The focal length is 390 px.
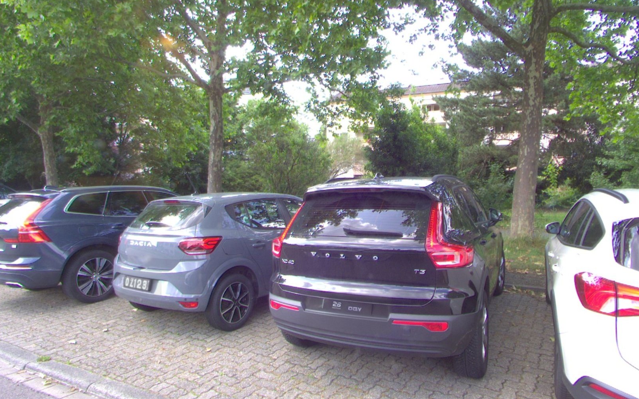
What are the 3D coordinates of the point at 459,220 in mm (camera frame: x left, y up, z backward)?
(-1154, -166, -3120)

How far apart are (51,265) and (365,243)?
4.67 meters

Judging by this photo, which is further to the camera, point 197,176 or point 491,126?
point 197,176

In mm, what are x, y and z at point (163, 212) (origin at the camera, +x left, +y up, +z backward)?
(2029, -160, -5181)

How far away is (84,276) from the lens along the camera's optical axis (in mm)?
5745

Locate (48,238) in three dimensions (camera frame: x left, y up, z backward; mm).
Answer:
(3611, -501, -5367)

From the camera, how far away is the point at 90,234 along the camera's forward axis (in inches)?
225

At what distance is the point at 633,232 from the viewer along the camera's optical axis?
2.10 m

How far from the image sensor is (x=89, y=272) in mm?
5701

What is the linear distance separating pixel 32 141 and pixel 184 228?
28.5m

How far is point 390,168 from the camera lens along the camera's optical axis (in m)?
15.2

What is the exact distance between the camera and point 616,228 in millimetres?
2248

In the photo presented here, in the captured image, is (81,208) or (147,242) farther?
(81,208)

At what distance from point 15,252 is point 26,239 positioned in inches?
9.1

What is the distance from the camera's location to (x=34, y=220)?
17.5ft

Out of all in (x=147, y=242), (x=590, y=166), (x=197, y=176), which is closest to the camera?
(x=147, y=242)

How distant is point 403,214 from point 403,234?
0.59ft

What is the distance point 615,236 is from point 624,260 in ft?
0.58

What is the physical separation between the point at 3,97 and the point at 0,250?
9.84 m

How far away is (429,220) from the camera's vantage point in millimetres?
2741

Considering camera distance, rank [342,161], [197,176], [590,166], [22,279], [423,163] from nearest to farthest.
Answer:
[22,279] → [423,163] → [590,166] → [342,161] → [197,176]

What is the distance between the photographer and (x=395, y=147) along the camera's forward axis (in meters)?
14.9

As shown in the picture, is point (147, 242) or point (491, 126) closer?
point (147, 242)
